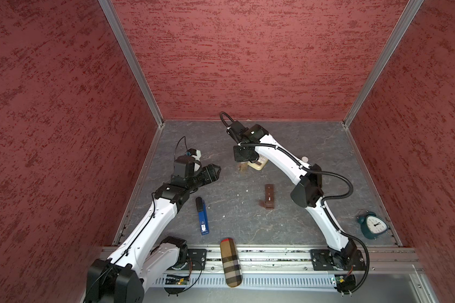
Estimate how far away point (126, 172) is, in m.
0.93
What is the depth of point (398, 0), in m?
0.76
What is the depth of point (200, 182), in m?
0.71
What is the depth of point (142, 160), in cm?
110.0
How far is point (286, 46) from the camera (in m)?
0.90
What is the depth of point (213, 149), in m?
1.11
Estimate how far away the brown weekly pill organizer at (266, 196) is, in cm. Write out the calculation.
Actual span ≈ 11.4 cm
Edge pixels: (266, 184), (266, 209)
Apparent span = 209 − 184 = 25 px
Focal length ≈ 200 px
Depth = focal length × actual span / apparent span = 200 × 11.4 / 25 = 91.2 cm
